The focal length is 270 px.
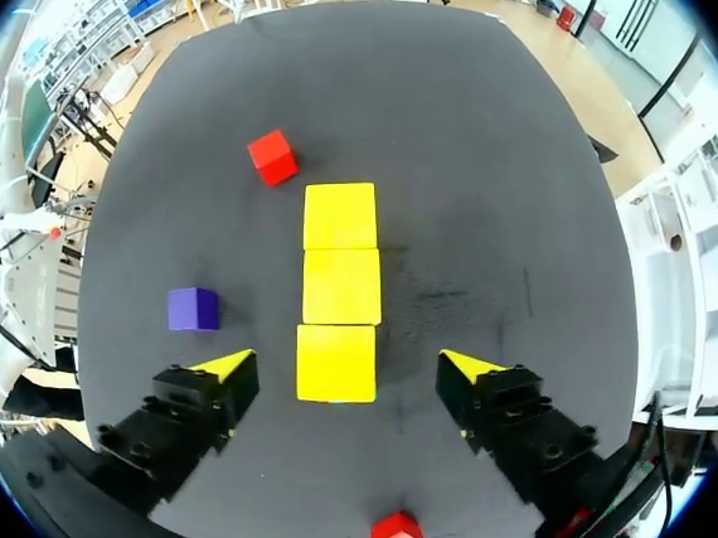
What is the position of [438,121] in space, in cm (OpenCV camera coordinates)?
(7.9, -14.5, 22.5)

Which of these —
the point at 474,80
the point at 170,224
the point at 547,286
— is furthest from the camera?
the point at 474,80

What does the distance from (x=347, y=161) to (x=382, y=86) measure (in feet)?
0.372

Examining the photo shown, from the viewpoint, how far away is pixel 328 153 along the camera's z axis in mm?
218

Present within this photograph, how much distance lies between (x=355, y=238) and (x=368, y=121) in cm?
17.6

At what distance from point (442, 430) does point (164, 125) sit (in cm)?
45.1

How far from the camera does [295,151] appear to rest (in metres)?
0.220

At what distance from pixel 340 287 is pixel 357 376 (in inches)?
1.37

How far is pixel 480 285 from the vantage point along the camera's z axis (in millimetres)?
190

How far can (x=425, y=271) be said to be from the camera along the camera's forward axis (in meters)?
0.193

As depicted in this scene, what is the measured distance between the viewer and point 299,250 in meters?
0.199

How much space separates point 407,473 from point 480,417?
0.485 ft

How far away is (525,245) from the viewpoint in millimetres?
195

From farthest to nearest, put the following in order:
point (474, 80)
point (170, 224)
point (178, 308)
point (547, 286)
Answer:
1. point (474, 80)
2. point (170, 224)
3. point (547, 286)
4. point (178, 308)

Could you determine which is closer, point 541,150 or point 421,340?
point 421,340

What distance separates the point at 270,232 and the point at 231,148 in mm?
110

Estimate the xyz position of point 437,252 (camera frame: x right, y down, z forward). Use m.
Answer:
(0.060, -0.012, 0.196)

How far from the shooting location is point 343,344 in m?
0.099

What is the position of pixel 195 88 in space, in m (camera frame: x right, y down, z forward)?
(-0.229, -0.251, 0.256)

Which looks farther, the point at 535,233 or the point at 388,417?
the point at 535,233

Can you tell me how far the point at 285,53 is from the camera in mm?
261

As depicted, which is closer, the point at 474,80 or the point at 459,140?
the point at 459,140

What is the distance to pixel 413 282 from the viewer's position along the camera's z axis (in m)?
0.192
